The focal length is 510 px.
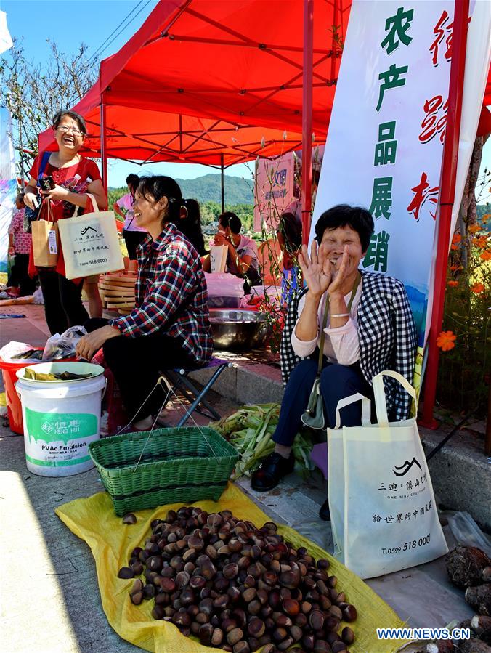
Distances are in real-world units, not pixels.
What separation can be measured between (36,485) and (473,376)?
2.39 metres

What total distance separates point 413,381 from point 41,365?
2.01 metres

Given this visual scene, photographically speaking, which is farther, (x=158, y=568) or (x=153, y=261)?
(x=153, y=261)

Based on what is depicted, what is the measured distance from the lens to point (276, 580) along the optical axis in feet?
5.69

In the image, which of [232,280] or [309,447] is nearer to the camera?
[309,447]

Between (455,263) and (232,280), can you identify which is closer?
(455,263)

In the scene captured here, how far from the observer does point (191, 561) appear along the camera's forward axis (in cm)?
186

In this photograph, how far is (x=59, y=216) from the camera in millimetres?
4137

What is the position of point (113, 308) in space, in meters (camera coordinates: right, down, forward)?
(-1.59, -0.22, 6.14)

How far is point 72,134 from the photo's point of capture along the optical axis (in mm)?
4039

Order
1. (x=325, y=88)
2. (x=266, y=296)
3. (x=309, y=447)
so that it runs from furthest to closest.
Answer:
1. (x=325, y=88)
2. (x=266, y=296)
3. (x=309, y=447)

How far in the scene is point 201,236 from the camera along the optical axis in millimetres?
4082

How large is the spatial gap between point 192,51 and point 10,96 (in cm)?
1142

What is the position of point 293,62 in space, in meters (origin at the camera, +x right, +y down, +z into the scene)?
(0.50, -2.80, 5.38)

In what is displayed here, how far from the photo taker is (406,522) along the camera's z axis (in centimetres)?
191

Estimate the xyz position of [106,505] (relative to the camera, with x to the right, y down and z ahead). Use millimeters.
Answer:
(-662, 850, 2416)

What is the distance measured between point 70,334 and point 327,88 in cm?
458

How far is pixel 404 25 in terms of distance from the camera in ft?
8.87

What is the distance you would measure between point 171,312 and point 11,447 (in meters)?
1.33

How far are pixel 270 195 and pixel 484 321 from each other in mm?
1963

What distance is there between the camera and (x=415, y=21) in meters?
2.64

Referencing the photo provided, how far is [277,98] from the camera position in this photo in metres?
6.42

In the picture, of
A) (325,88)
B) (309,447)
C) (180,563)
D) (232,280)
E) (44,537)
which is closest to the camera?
(180,563)
